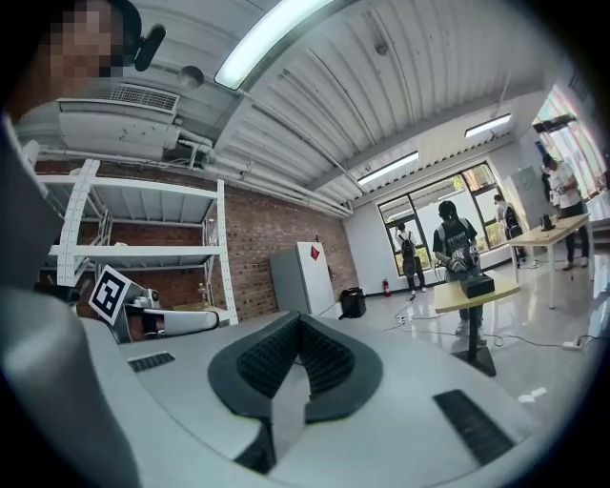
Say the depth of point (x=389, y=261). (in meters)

3.47 m

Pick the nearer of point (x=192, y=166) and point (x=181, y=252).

point (x=181, y=252)

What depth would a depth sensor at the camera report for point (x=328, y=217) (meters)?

3.62 m

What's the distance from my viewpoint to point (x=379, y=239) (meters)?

3.66 m

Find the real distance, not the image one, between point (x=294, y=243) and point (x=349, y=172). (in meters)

1.56 m

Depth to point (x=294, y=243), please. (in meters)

2.38 m

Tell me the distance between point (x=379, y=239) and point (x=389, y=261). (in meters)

0.65 m

